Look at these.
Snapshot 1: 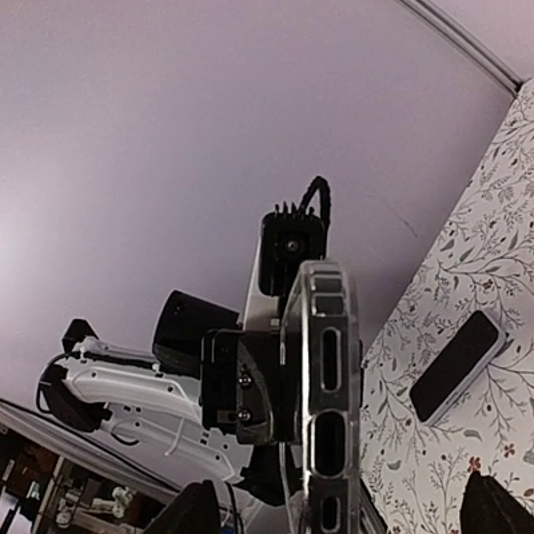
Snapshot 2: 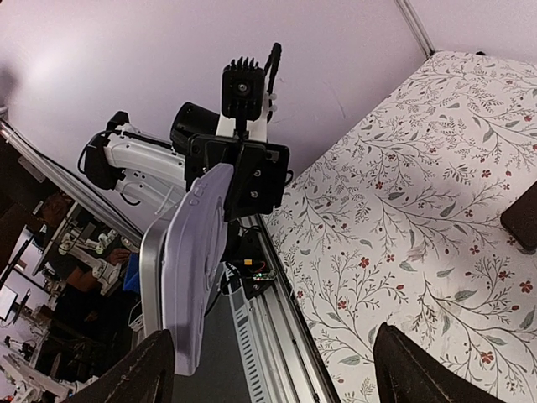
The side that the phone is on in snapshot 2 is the right.
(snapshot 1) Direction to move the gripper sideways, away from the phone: left.
